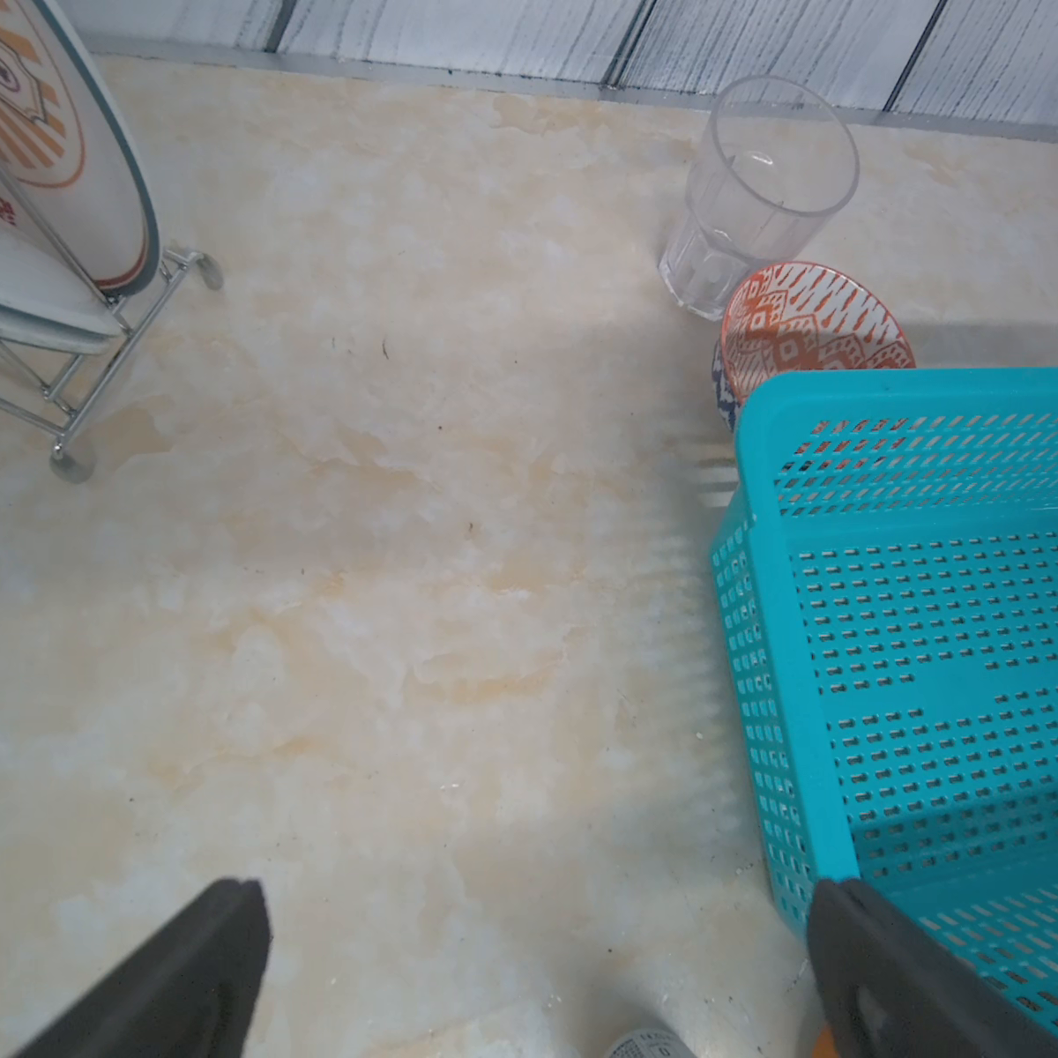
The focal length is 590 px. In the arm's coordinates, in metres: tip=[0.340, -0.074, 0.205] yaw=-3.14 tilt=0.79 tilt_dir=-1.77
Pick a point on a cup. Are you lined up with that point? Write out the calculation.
Cup: pixel (761, 229)
Spot straight below the gripper: (435, 798)
Gap right in the image ≈ 0.149 m
Gap up in the image ≈ 0.259 m
Image right, in the arm's axes = (cos(yaw), sin(yaw)) = (cos(-3.14), sin(-3.14)) = (-1.000, -0.002)
Image up, in the arm's axes = (-sin(yaw), cos(yaw)) = (0.002, -1.000)
Move = gap right × image right + gap up × image up = 0.149 × (-1.000, -0.002) + 0.259 × (0.002, -1.000) = (-0.148, -0.259) m
Target = tip + move = (0.340, -0.074) + (-0.148, -0.259) = (0.192, -0.333) m
Distance to move = √((-0.148)² + (-0.259)²) = 0.298 m
Lined up (within 0.02 m)? 0.298 ≥ 0.02, so no
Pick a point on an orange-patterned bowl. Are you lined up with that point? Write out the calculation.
Orange-patterned bowl: pixel (802, 321)
Spot straight below the gripper: (435, 798)
Gap right in the image ≈ 0.195 m
Gap up in the image ≈ 0.239 m
Image right, in the arm's axes = (cos(yaw), sin(yaw)) = (cos(-3.14), sin(-3.14)) = (-1.000, -0.002)
Image up, in the arm's axes = (-sin(yaw), cos(yaw)) = (0.002, -1.000)
Move = gap right × image right + gap up × image up = 0.195 × (-1.000, -0.002) + 0.239 × (0.002, -1.000) = (-0.195, -0.239) m
Target = tip + move = (0.340, -0.074) + (-0.195, -0.239) = (0.145, -0.313) m
Distance to move = √((-0.195)² + (-0.239)²) = 0.308 m
Lined up (within 0.02 m)? 0.308 ≥ 0.02, so no
